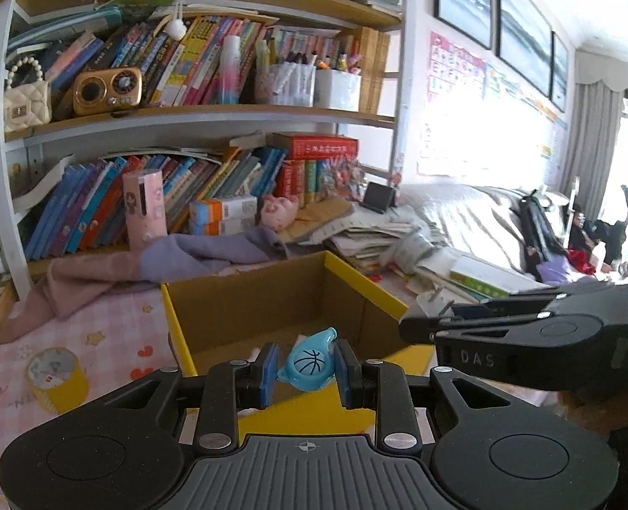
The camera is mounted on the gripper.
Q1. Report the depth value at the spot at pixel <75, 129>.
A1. 19.6 in

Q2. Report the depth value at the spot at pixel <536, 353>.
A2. 3.7 in

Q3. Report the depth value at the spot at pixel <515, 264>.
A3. 55.2 in

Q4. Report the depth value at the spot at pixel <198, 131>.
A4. 31.2 in

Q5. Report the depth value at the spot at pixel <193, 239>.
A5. 24.4 in

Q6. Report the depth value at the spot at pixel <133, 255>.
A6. 20.5 in

